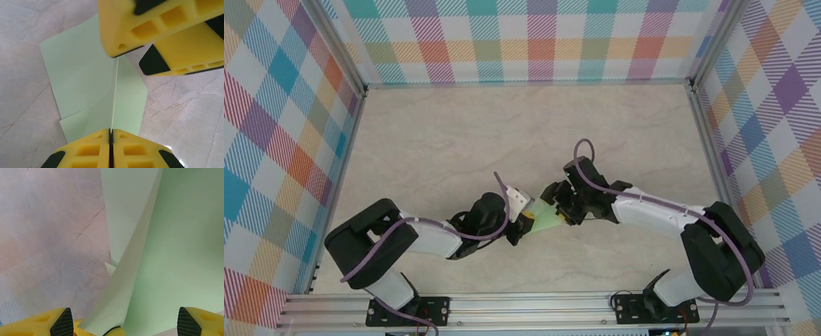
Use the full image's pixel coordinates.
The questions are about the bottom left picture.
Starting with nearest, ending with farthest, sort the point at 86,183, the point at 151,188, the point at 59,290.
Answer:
the point at 151,188 < the point at 86,183 < the point at 59,290

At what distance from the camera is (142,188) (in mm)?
123

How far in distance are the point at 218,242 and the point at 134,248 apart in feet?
0.188

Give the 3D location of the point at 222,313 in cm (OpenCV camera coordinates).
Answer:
(6.8, 3.8, 12.6)

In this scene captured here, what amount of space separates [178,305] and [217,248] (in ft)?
0.169

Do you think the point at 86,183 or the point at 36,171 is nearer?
the point at 86,183

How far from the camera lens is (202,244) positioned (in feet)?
0.368

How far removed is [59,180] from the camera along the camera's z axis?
170 millimetres

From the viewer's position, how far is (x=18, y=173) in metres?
0.207

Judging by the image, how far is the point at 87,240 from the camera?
0.182 metres

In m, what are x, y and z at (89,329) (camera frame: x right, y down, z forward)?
(-0.015, 0.050, 0.138)

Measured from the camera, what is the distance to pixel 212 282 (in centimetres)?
11.9

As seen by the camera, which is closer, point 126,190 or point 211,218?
point 211,218

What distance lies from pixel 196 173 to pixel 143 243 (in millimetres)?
56

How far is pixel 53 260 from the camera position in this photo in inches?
9.44

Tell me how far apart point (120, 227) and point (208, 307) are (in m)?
0.078

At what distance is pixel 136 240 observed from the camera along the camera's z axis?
0.467 feet
